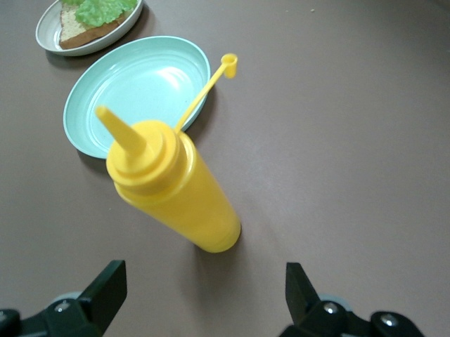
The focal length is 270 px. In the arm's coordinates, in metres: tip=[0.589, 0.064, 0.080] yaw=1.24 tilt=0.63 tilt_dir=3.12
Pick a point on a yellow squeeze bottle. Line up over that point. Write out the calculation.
Yellow squeeze bottle: pixel (158, 171)
Where the gripper would land: (235, 281)
Offset right in the image ~ -0.007 m
Offset up in the image ~ 0.035 m
Image right, in the arm's axes = (cos(yaw), sin(yaw)) = (cos(1.24), sin(1.24)) = (0.325, 0.946)
Image up, in the arm's axes = (-sin(yaw), cos(yaw)) = (-0.946, 0.325)
Move = offset right * image right + offset up * image up = -0.007 * (0.325, 0.946) + 0.035 * (-0.946, 0.325) = (-0.035, 0.005) m
Target = tip + move = (0.589, 0.064) + (-0.035, 0.005) = (0.554, 0.069) m
Distance to move = sqrt((-0.035)**2 + 0.005**2) = 0.035 m
Lined up to begin with (within 0.02 m)? 0.035 >= 0.02, so no
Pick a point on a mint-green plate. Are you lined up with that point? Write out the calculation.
Mint-green plate: pixel (150, 77)
Where the gripper would land: (235, 281)
Offset right in the image ~ -0.111 m
Offset up in the image ~ 0.267 m
Image right, in the arm's axes = (cos(yaw), sin(yaw)) = (cos(1.24), sin(1.24)) = (0.325, 0.946)
Image up, in the arm's axes = (-sin(yaw), cos(yaw)) = (-0.946, 0.325)
Move = offset right * image right + offset up * image up = -0.111 * (0.325, 0.946) + 0.267 * (-0.946, 0.325) = (-0.289, -0.018) m
Target = tip + move = (0.589, 0.064) + (-0.289, -0.018) = (0.300, 0.046) m
Distance to move = sqrt((-0.289)**2 + (-0.018)**2) = 0.290 m
Lined up (within 0.02 m)? 0.290 >= 0.02, so no
